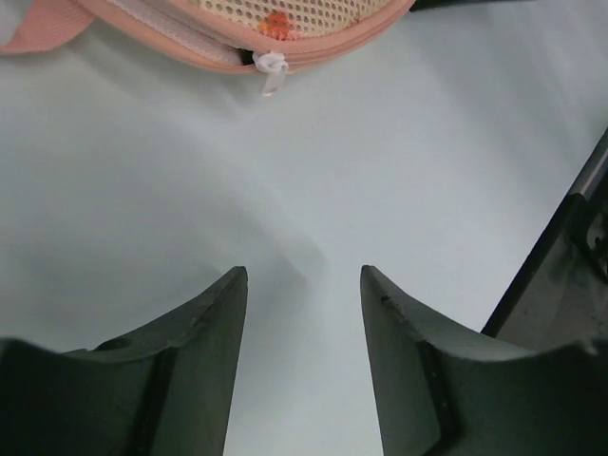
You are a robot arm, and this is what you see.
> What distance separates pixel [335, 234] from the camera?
0.18 metres
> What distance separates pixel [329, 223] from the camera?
0.18 metres
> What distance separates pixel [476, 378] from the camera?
0.05 metres
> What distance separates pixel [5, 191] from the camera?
0.13 metres
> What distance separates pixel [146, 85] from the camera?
0.15 metres
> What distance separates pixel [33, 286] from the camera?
0.13 metres
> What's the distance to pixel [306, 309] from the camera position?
0.18 metres
